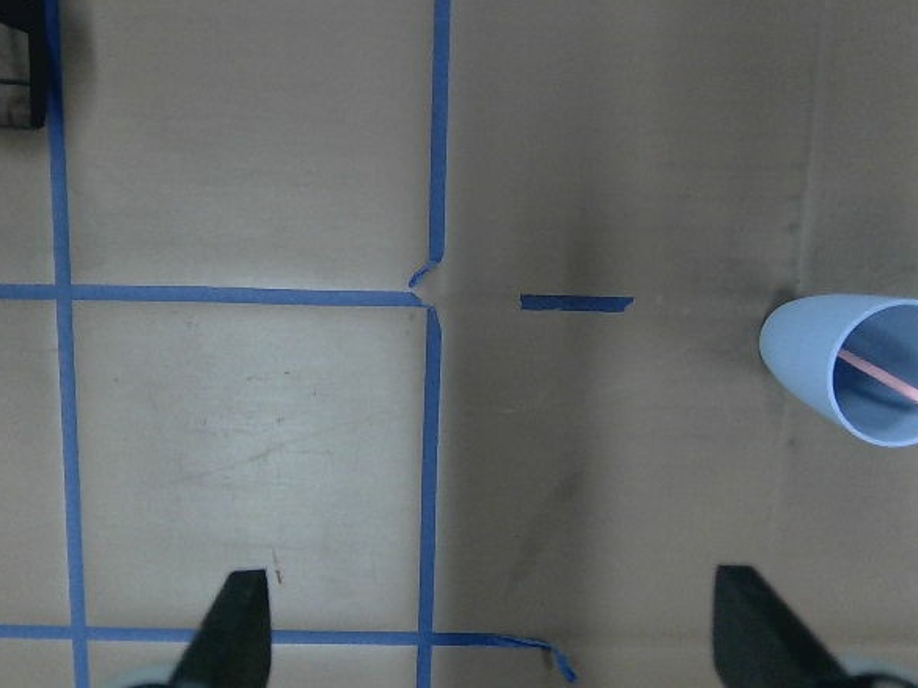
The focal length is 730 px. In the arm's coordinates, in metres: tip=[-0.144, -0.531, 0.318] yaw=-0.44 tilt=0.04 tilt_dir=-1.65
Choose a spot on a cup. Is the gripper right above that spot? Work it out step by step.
Cup: at (807, 346)
Where the gripper would land: (452, 333)
Offset right in the picture ≈ 0.198 m
Offset up in the picture ≈ 0.002 m
Picture right, in the arm's axes = (cos(yaw), sin(yaw)) = (cos(-0.44), sin(-0.44)) = (0.905, -0.426)
Picture up, in the arm's axes = (-sin(yaw), cos(yaw)) = (0.426, 0.905)
Move = offset right × picture right + offset up × picture up = 0.198 × (0.905, -0.426) + 0.002 × (0.426, 0.905) = (0.180, -0.083) m
Target = tip + move = (-0.144, -0.531) + (0.180, -0.083) = (0.036, -0.614) m
Distance to move = √(0.180² + (-0.083)²) = 0.198 m
Lined up (within 0.02 m)? 0.198 ≥ 0.02, so no
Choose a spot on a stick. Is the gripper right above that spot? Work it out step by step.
Stick: at (892, 379)
Where the gripper would land: (452, 333)
Offset right in the picture ≈ 0.247 m
Offset up in the picture ≈ -0.017 m
Picture right, in the arm's axes = (cos(yaw), sin(yaw)) = (cos(-0.44), sin(-0.44)) = (0.905, -0.426)
Picture up, in the arm's axes = (-sin(yaw), cos(yaw)) = (0.426, 0.905)
Move = offset right × picture right + offset up × picture up = 0.247 × (0.905, -0.426) + (-0.017) × (0.426, 0.905) = (0.216, -0.121) m
Target = tip + move = (-0.144, -0.531) + (0.216, -0.121) = (0.072, -0.652) m
Distance to move = √(0.216² + (-0.121)²) = 0.248 m
Lined up (within 0.02 m)? 0.248 ≥ 0.02, so no
